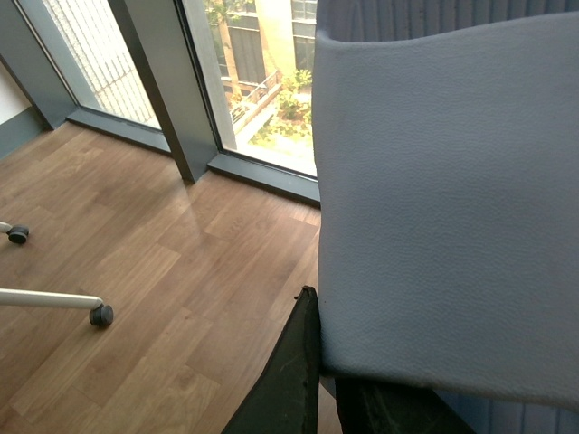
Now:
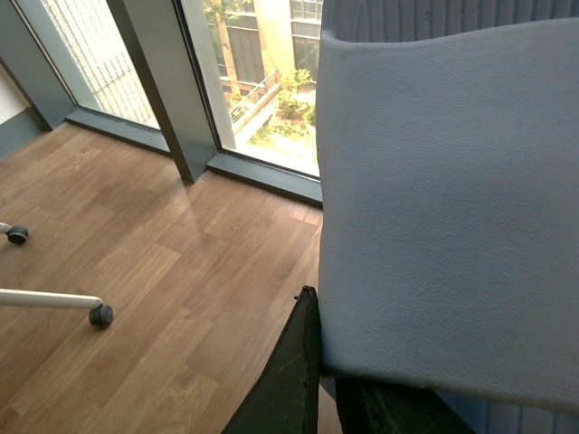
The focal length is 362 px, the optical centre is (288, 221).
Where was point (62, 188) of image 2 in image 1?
[63, 188]
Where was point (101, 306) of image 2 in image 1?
[102, 306]
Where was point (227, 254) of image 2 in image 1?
[228, 254]
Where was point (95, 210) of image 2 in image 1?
[96, 210]
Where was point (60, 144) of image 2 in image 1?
[61, 143]
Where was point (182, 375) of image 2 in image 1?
[182, 376]
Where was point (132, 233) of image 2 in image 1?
[133, 233]
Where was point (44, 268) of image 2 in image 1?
[45, 268]
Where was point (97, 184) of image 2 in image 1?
[97, 184]
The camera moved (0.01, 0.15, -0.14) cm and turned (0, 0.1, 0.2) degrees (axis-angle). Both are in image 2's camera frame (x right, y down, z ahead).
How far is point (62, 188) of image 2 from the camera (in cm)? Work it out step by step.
In image 1: (63, 188)
Lens distortion: small
With the camera's turn undone = (63, 188) rotated by (0, -0.1, -0.2) degrees = (62, 189)
Shift in y = 189 - 188 = 1 px, too small to triangulate
Estimated depth ~ 131.7 cm
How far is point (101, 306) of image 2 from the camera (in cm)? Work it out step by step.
In image 1: (102, 306)
Lens distortion: small
With the camera's turn undone = (102, 306) rotated by (0, -0.1, -0.2) degrees = (101, 307)
Shift in y = 307 - 306 = 1 px, too small to triangulate
Estimated depth ~ 91.4 cm
